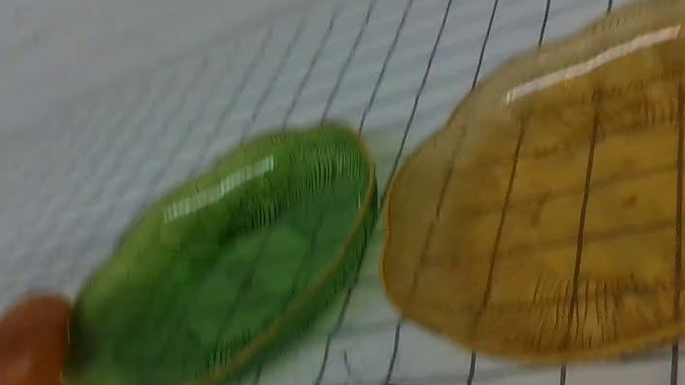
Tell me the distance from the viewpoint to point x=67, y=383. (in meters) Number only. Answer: 0.527
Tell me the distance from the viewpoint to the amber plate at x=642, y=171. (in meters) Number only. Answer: 0.444
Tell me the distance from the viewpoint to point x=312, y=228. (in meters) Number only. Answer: 0.570
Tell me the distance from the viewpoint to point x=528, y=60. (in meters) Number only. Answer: 0.509
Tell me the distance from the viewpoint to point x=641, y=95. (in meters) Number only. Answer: 0.483
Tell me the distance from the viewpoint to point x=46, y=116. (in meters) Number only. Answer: 1.086
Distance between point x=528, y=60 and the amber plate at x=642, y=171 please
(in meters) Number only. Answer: 0.103
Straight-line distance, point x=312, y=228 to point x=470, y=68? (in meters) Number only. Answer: 0.162
